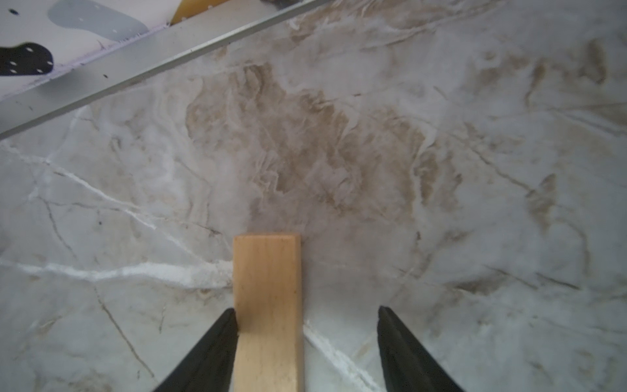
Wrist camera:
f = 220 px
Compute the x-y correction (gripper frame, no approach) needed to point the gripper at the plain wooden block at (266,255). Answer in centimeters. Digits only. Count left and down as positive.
[1.9, -2.3]
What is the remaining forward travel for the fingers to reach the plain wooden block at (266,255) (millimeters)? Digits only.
12
